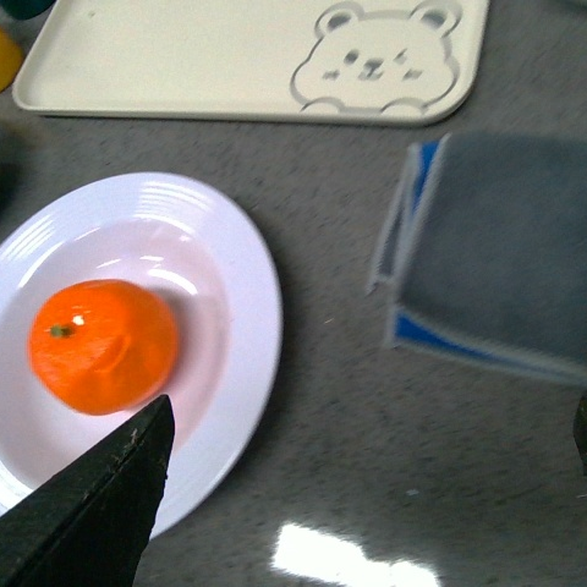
[request] The orange at (103, 335): left or right of the hand?
[reply] left
[request] How far is the orange at (103, 335) in front of your fingers, counting only the gripper's forward direction?
[reply] approx. 12.6 centimeters
